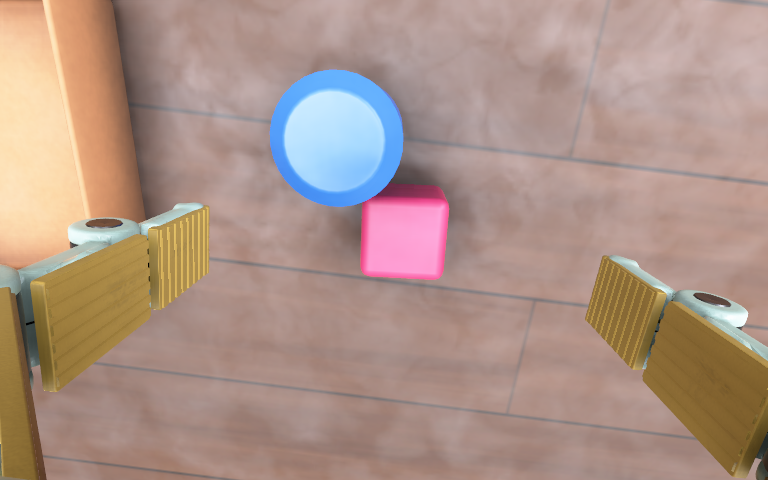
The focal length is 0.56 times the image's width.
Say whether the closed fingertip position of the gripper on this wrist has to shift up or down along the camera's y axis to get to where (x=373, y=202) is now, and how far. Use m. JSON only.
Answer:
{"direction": "up", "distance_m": 0.032}

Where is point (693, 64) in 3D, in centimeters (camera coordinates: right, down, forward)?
(18.6, -10.5, 26.2)

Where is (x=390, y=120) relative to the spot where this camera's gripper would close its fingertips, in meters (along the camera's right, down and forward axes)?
(-0.005, -0.062, -0.012)

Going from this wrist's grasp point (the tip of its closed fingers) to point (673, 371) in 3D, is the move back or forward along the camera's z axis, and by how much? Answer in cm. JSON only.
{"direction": "back", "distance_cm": 5.8}

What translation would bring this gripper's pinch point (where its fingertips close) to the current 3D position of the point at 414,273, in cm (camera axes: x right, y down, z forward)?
(1.0, 0.9, 5.6)

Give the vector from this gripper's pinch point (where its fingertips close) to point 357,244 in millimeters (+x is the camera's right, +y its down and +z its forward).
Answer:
(-26, -7, 104)

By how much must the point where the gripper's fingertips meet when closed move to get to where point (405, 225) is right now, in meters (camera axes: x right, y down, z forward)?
(0.004, -0.019, 0.047)

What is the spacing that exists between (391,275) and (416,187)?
59mm

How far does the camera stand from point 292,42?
0.267 metres

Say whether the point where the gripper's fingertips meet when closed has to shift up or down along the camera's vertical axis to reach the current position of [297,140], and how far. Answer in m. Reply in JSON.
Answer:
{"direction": "up", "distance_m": 0.053}

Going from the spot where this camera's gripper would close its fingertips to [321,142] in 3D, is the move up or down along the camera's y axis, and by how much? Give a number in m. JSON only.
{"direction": "up", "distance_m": 0.053}

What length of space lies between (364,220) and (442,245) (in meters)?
0.047

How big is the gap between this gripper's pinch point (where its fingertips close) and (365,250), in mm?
57

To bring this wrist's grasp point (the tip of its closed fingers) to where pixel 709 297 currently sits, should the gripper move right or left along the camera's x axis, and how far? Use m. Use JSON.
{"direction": "right", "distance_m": 0.106}

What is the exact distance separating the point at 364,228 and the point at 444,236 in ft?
0.151

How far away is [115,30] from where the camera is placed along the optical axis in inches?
10.42

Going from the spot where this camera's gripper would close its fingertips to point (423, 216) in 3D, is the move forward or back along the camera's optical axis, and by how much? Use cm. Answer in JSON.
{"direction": "forward", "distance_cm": 4.5}

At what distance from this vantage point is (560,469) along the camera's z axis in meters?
0.355

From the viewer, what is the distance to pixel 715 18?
254mm

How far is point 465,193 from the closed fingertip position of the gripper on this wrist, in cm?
11.0
